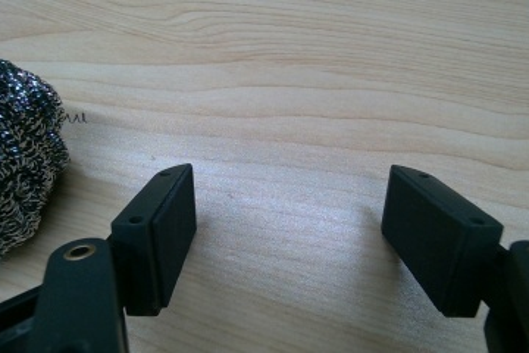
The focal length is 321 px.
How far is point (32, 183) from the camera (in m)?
0.09
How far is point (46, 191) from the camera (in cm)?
9.2
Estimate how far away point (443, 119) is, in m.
0.13
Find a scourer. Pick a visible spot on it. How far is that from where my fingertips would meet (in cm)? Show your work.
Where the fingertips would meet: pixel (289, 194), depth ~ 11.2 cm
Scourer: pixel (0, 155), depth ~ 7.7 cm
Forward = object depth - fingertip depth = 7.7 - 11.2 = -3.5 cm
Right of the fingertips ~ -7.3 cm
Down from the fingertips ~ -1.2 cm
Straight-line distance = sqrt(forward**2 + right**2 + down**2) = sqrt((-3.5)**2 + (-7.3)**2 + (-1.2)**2) = 8.2 cm
